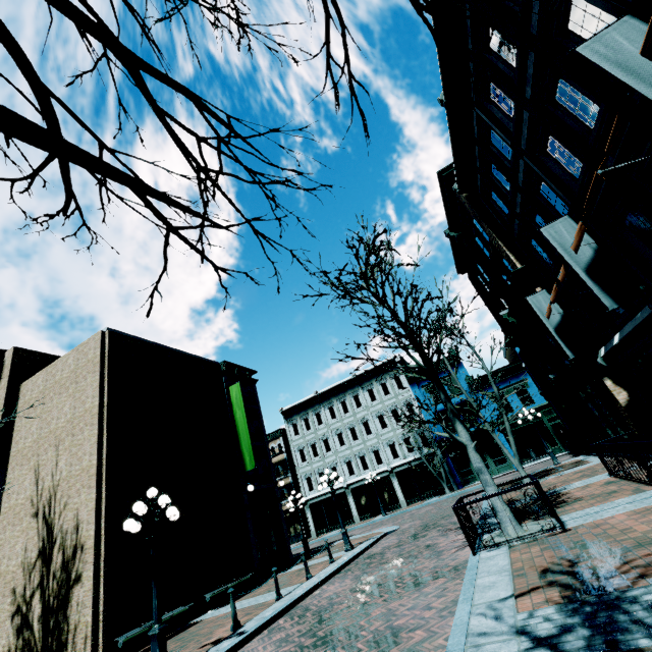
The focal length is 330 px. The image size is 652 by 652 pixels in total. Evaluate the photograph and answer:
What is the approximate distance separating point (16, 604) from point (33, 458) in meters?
5.03

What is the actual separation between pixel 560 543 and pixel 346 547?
11.3m

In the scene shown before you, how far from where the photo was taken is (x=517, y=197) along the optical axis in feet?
40.2

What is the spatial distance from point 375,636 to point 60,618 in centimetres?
1121

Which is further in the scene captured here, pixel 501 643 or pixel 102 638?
pixel 102 638

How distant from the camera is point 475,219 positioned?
1673 cm

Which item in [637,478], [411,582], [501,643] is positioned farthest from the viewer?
[637,478]

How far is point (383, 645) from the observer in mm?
5094

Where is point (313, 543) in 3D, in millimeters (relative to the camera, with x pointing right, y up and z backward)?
(-1116, -19057, -28562)

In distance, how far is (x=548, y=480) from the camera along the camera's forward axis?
49.7ft

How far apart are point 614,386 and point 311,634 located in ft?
40.5

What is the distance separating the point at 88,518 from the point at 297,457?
27264 mm

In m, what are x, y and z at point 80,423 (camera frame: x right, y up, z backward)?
(-9.89, -3.93, -13.16)

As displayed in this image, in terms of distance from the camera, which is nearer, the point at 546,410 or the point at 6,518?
the point at 6,518

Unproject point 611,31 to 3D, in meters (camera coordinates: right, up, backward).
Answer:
(4.35, 4.49, -4.96)

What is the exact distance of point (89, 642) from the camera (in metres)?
9.59

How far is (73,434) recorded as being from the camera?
13.1 metres

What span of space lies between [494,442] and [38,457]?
102 feet

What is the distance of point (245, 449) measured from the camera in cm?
1823

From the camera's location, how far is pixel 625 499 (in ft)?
25.0

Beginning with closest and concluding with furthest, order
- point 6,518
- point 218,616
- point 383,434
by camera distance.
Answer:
1. point 218,616
2. point 6,518
3. point 383,434

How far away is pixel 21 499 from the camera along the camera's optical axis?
43.5ft

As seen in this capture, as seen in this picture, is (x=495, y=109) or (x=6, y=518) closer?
(x=495, y=109)
